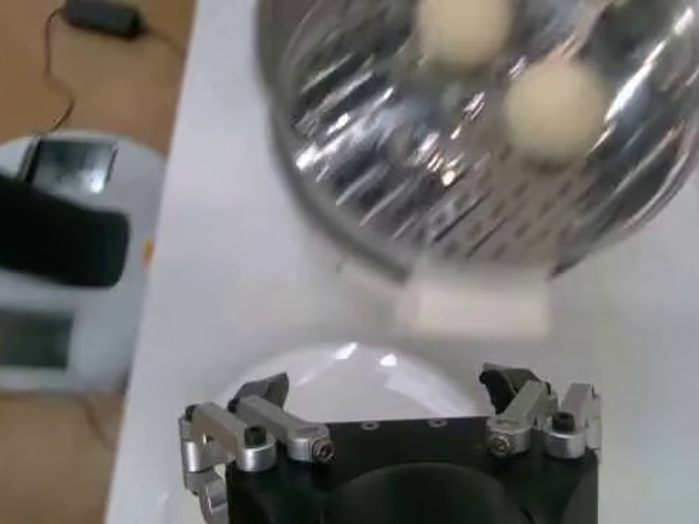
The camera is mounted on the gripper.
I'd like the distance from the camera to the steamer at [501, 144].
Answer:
It's about 35.4 centimetres away.
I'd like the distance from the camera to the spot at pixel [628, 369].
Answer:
It's about 47.1 centimetres away.
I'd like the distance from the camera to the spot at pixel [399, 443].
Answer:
It's about 15.3 centimetres away.
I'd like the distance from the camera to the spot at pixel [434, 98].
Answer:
It's about 36.1 centimetres away.
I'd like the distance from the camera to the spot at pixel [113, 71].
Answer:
It's about 134.5 centimetres away.
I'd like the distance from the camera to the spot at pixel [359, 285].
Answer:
It's about 47.9 centimetres away.
